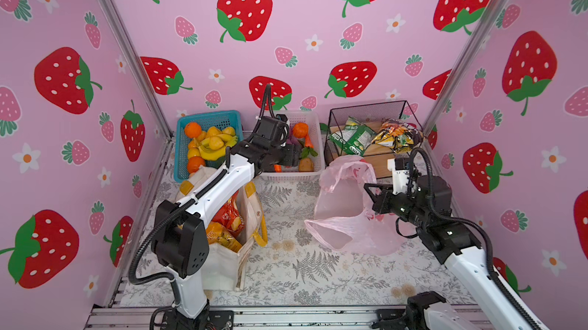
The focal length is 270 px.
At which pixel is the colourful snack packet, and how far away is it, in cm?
(401, 136), 92.4 cm
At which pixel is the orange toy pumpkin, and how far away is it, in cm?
(300, 130), 117.0 cm
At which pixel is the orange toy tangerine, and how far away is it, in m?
(193, 130), 1.149 m
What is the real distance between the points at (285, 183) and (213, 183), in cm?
55.3
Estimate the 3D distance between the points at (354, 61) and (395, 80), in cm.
21.0
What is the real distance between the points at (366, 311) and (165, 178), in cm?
85.9
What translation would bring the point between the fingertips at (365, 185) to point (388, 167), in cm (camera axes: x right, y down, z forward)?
3.7, -5.5, -7.8
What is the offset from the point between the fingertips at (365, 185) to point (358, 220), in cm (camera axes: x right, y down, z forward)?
-3.2, 8.8, -4.9
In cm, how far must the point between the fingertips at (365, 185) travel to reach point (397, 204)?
12.5
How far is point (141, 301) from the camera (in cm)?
80.1
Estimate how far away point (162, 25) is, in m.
0.914
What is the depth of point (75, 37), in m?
0.769
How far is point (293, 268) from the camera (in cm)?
85.8
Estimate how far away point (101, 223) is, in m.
0.825
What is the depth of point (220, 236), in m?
0.786
